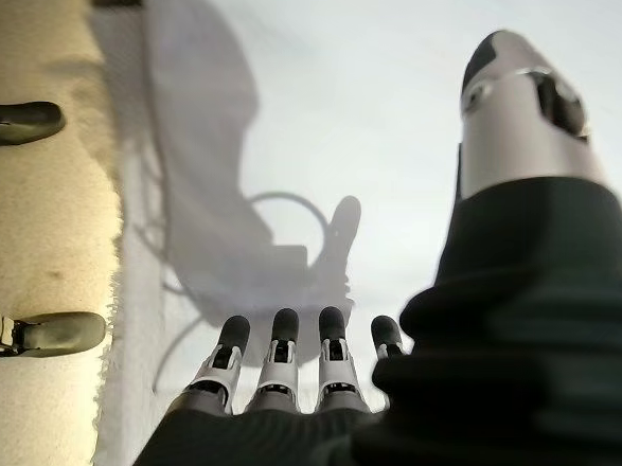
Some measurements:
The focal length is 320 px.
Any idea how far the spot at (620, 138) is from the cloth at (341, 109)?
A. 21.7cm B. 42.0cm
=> A
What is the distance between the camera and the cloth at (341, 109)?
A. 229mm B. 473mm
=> A
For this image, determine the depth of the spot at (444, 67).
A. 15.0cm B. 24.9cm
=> B
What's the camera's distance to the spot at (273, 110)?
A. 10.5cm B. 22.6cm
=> B
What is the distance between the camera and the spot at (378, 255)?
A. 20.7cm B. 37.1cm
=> A
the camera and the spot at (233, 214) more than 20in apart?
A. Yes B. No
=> B
